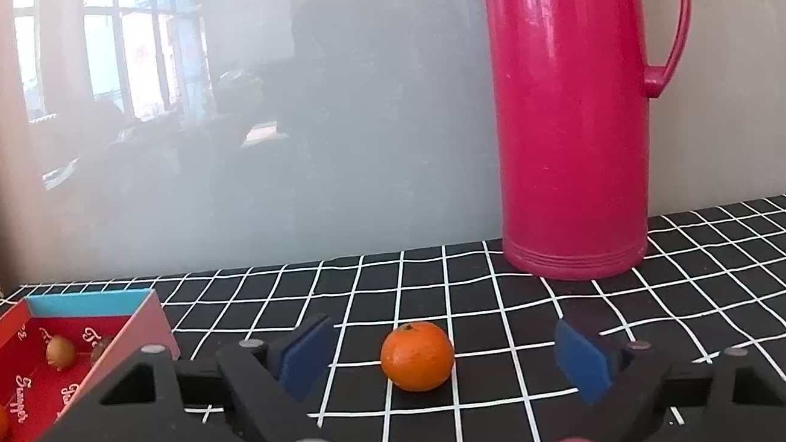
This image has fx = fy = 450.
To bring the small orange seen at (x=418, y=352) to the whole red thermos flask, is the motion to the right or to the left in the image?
right
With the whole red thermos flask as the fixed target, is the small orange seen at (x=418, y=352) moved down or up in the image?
up
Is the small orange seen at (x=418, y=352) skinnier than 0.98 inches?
nope
